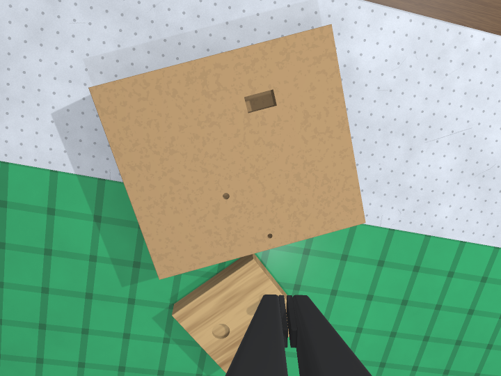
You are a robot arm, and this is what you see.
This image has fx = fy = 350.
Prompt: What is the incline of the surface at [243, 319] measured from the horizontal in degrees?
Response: ~0 deg

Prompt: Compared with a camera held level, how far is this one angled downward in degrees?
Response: ~74 deg

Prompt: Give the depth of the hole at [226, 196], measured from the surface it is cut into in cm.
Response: ~0.4 cm

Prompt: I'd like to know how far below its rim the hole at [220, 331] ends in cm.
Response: ~0.4 cm

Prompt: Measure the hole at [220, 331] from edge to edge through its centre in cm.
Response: ~1.9 cm

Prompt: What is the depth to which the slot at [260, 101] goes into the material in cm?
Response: ~1.6 cm

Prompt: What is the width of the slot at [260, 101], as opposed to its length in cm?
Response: ~1.4 cm

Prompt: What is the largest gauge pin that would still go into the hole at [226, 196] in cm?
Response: ~0.6 cm

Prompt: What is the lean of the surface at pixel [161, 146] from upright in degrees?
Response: ~90 deg

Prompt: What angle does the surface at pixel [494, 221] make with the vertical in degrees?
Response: ~90 deg

